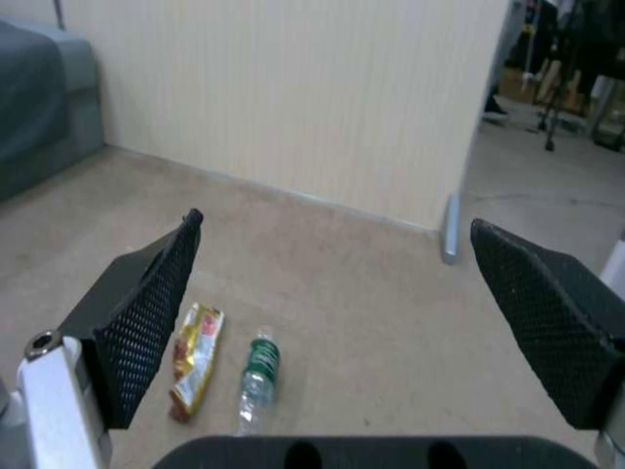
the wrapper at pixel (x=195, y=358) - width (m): 0.07
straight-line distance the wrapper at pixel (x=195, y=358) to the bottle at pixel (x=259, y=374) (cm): 14
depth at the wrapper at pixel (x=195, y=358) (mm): 579
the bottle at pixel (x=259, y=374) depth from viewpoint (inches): 21
